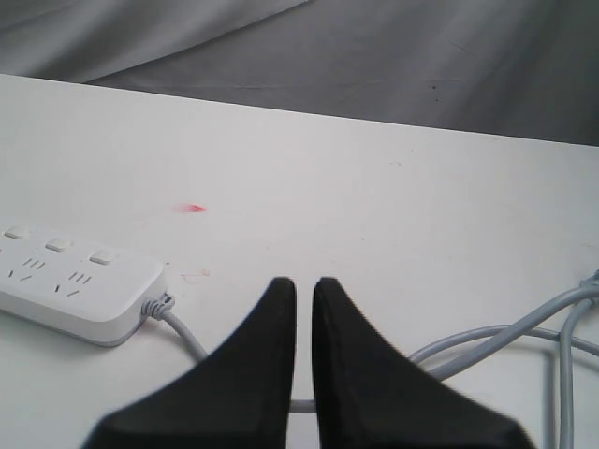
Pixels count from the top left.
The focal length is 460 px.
### Is pixel [213, 40] at less than 2000 millimetres from the camera?
A. No B. Yes
B

### Please give distance of pixel [213, 40] from pixel [588, 376].
A. 1057 millimetres B. 1722 millimetres
A

### I want to know how far pixel [558, 425] is from the camera.
A. 458 millimetres B. 290 millimetres C. 184 millimetres D. 117 millimetres
B

### So which is further, pixel [574, 37] or pixel [588, 376]?
A. pixel [588, 376] B. pixel [574, 37]
B

### Find the distance between pixel [537, 403] and the camera.
A. 498 millimetres B. 184 millimetres C. 303 millimetres
C

